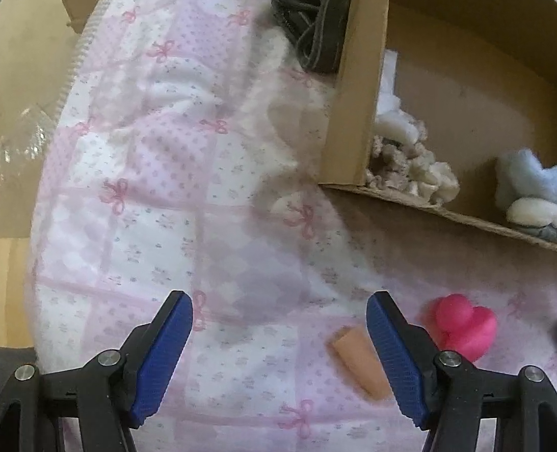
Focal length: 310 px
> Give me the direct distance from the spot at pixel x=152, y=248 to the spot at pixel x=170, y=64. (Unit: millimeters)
Approximately 140 mm.
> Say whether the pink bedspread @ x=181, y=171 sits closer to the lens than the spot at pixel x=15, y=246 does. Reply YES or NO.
YES
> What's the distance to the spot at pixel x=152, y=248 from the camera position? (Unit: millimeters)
The camera is 181 mm from the spot at pixel x=152, y=248.
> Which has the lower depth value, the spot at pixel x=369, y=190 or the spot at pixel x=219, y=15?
The spot at pixel x=369, y=190 is closer.
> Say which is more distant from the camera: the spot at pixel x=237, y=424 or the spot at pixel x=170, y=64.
It would be the spot at pixel x=170, y=64.
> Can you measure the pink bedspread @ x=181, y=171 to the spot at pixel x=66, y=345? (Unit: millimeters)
I get 131 mm.
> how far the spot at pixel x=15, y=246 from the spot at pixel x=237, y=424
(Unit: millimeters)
Around 605 mm, point to point.
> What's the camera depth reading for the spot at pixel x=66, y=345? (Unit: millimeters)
Roughly 145 mm from the viewpoint.
